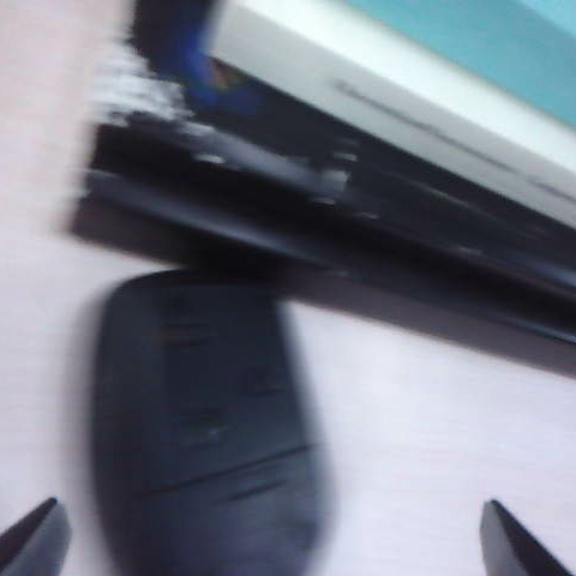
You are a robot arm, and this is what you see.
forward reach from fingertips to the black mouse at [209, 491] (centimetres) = 2.1
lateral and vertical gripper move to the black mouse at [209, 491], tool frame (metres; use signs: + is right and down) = [-0.017, 0.021]
